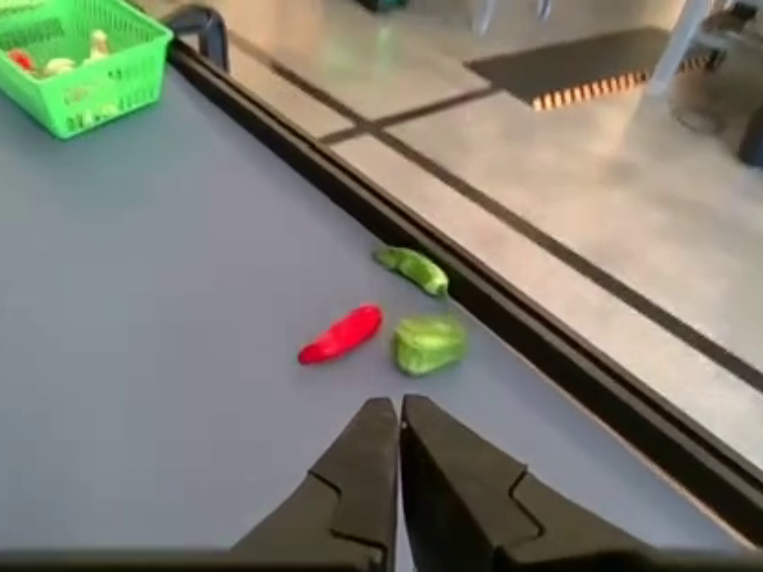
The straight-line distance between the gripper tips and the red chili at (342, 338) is 20.3 cm.
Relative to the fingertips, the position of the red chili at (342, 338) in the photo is higher.
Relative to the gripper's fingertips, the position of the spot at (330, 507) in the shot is lower.
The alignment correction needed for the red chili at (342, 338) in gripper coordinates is 0.4 cm to the left and 5.8 cm down.
